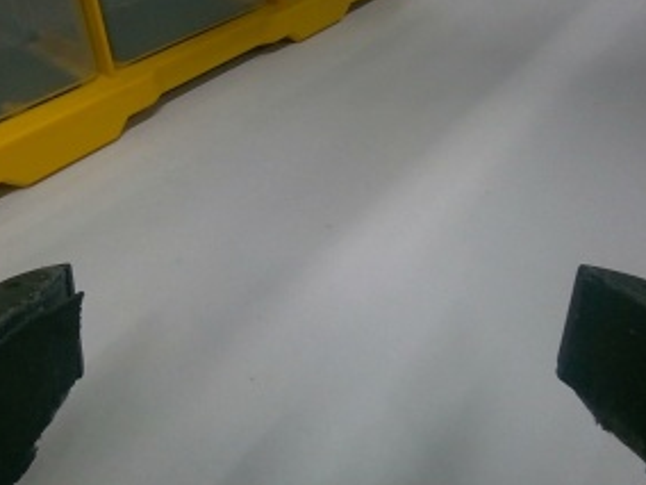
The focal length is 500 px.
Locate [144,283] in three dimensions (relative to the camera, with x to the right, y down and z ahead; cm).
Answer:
(-6.6, 1.5, 17.5)

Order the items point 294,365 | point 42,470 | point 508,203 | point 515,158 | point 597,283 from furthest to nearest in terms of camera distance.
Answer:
1. point 515,158
2. point 508,203
3. point 294,365
4. point 42,470
5. point 597,283

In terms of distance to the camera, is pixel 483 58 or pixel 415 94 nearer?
pixel 415 94

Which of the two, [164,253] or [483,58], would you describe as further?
[483,58]

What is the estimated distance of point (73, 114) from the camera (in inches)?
8.05

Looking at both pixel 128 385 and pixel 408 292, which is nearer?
pixel 128 385

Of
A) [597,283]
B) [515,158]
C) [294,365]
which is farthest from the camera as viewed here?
[515,158]

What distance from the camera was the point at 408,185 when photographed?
0.225m

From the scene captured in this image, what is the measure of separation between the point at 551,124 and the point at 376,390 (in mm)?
185

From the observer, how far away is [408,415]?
0.490ft

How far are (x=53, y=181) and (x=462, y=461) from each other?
0.195 meters

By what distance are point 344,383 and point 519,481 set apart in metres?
0.054

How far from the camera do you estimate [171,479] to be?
130mm

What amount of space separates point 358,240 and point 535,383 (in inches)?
3.13

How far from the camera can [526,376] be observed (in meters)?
0.162

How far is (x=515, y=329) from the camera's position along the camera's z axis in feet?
0.573

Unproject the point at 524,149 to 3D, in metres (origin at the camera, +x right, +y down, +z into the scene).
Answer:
(0.096, -0.045, 0.250)

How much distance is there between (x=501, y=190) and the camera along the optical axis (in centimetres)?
22.7

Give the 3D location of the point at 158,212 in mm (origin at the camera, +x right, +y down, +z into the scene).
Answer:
(-69, -12, 201)

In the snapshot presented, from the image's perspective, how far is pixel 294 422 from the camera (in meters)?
0.144

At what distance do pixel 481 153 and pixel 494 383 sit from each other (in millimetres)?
124

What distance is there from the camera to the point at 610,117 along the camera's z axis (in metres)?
0.275

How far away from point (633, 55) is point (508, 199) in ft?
0.596
